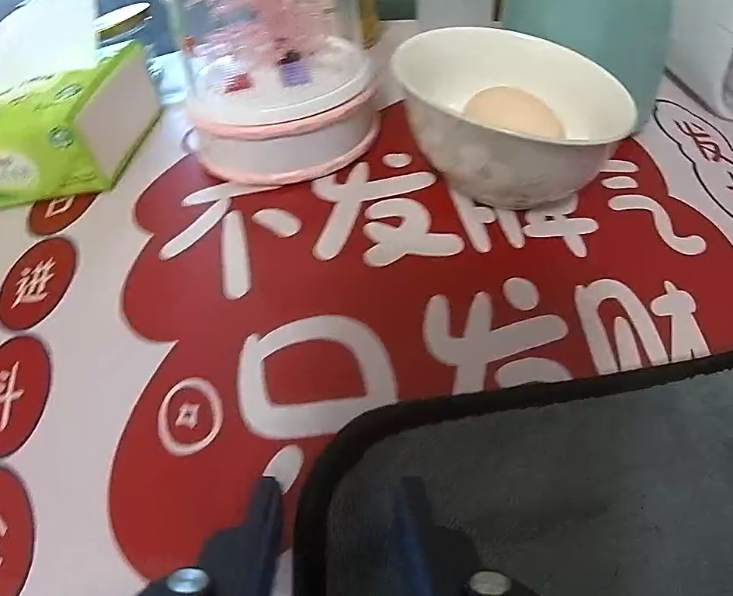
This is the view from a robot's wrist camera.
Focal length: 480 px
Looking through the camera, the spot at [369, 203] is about 9.1 inches away.
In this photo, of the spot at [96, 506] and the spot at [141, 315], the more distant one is the spot at [141, 315].
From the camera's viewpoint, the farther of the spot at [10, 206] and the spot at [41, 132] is the spot at [10, 206].
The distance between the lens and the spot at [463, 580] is 3.0 inches.
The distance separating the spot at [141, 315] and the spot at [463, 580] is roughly 6.8 inches.
